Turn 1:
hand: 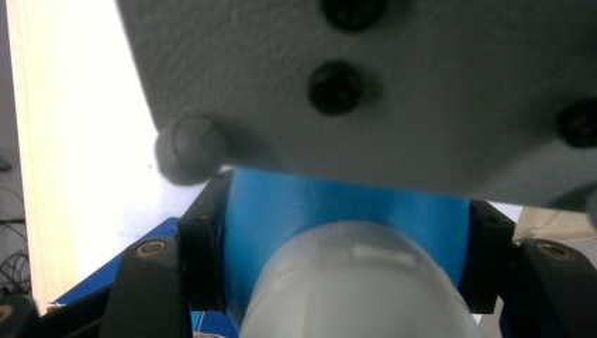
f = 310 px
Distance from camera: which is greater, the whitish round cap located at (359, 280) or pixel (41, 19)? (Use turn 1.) Pixel (41, 19) is farther.
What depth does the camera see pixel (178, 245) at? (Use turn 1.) 7.2 cm from the camera.
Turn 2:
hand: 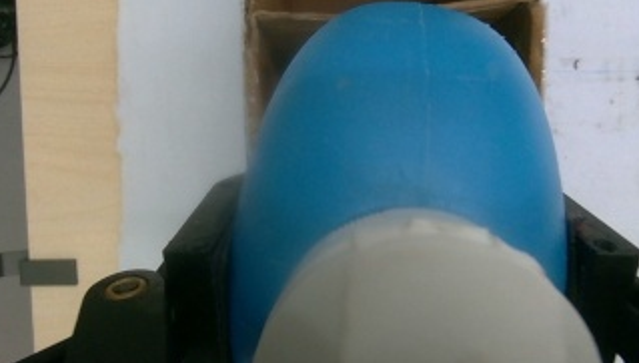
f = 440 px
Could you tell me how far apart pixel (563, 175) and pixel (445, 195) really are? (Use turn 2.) Approximately 28.6 cm.
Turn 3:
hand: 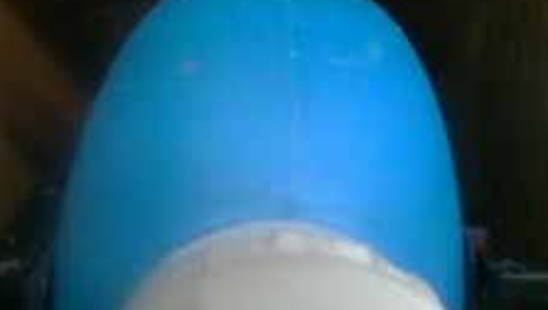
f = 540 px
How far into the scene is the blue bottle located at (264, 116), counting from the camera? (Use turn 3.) 7.4 cm, roughly.
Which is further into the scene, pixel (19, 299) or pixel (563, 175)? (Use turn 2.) Looks like pixel (19, 299).
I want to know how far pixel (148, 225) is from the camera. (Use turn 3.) The depth is 7.0 cm.
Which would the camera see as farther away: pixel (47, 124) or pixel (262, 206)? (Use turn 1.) The farther one is pixel (47, 124).
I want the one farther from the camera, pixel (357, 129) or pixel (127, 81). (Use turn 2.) Pixel (127, 81) is deeper.
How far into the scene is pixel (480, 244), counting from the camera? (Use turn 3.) Depth: 8.8 cm.
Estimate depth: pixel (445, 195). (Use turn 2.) Around 6.9 cm.
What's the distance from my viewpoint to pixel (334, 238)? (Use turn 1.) About 6.2 cm.
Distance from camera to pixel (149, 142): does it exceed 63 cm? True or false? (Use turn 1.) False
